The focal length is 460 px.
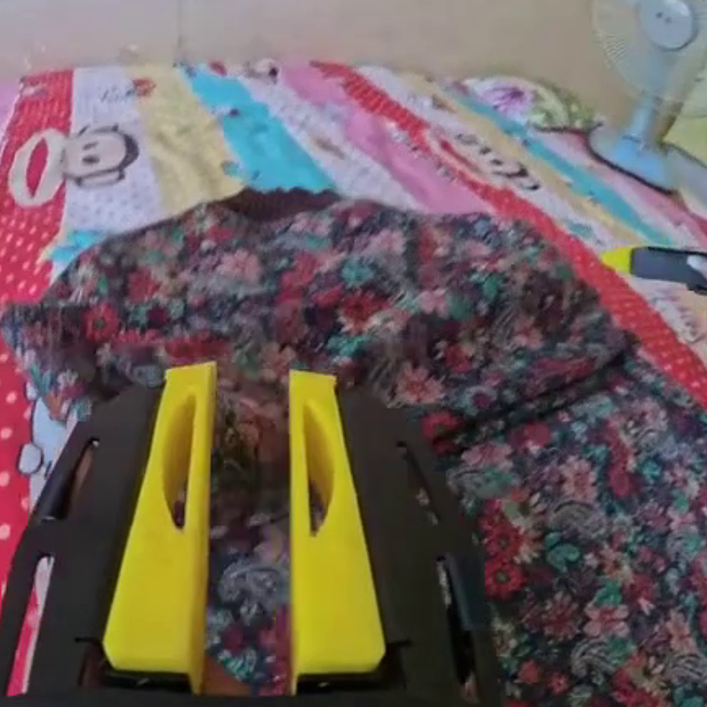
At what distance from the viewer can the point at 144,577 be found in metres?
0.064

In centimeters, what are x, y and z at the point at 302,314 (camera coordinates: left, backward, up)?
(3.3, -30.8, 2.6)

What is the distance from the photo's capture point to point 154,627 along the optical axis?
5.8 cm

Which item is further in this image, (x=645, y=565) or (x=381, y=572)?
(x=645, y=565)

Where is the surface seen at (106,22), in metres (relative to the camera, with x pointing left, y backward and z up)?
(0.474, -0.732, 0.716)

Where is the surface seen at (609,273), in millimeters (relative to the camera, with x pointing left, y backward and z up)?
(-342, -569, 107)

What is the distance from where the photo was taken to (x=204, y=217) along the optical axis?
379mm

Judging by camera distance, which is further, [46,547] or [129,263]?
[129,263]

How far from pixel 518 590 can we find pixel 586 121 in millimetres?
1342

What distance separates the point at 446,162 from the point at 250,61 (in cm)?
56.1

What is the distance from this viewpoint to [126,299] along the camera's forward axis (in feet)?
0.935

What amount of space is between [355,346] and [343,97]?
0.752 m

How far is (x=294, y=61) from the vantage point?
38.43 inches

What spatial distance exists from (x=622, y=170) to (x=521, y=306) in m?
0.906

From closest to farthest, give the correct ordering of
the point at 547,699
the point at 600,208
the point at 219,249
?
the point at 547,699 → the point at 219,249 → the point at 600,208

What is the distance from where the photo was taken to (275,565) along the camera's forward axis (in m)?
0.209

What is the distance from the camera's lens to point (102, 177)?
0.460 meters

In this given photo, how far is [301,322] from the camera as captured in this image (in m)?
0.304

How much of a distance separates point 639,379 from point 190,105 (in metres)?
0.727

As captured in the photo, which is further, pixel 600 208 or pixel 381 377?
pixel 600 208

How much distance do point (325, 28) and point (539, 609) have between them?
46.59 inches

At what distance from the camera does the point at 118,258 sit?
0.319 metres

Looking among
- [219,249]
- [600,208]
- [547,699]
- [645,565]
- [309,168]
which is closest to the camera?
[547,699]
